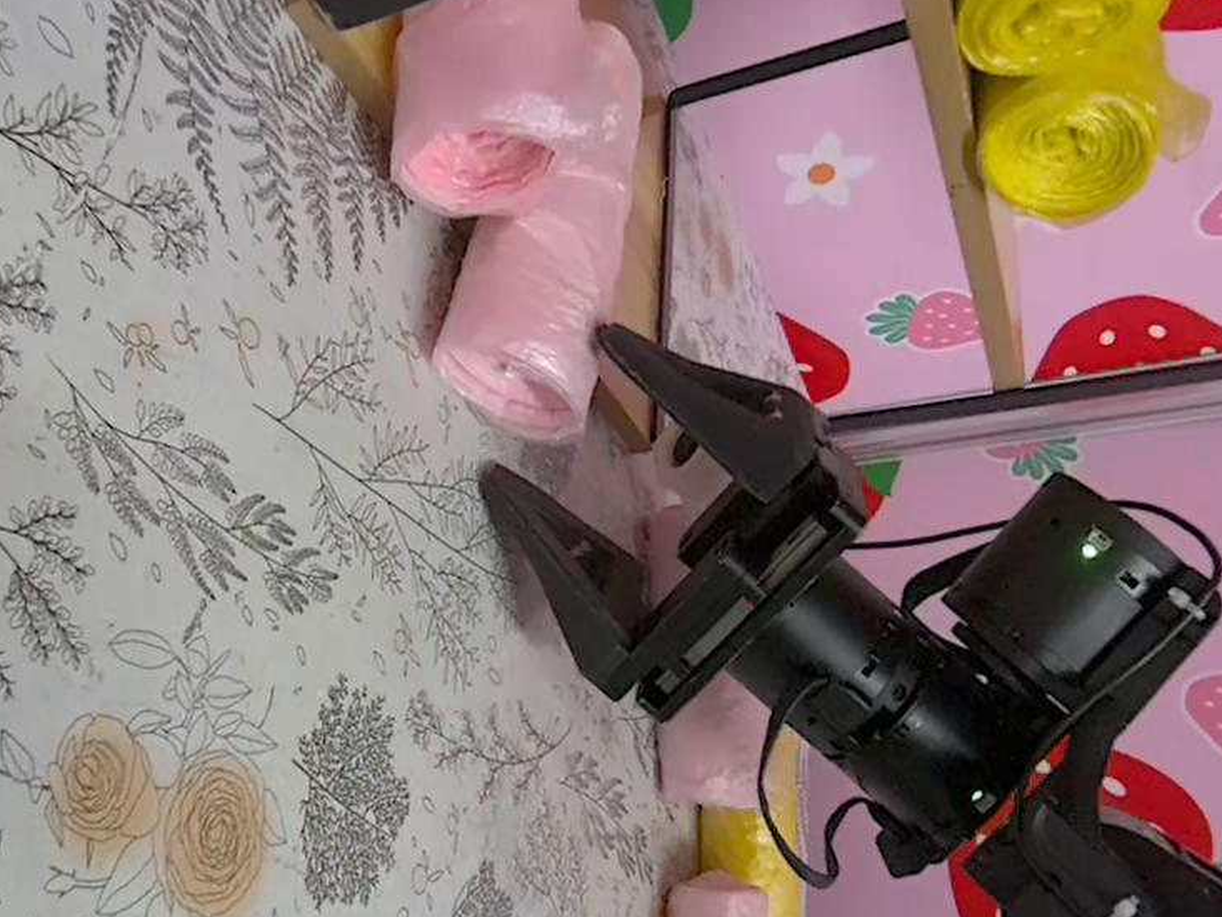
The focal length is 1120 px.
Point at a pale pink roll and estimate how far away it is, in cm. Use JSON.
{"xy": [529, 310], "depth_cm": 38.2}
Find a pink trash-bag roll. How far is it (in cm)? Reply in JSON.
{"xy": [507, 109], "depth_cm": 33.9}
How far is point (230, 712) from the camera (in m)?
0.286
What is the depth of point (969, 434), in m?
0.915
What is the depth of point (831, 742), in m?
0.379
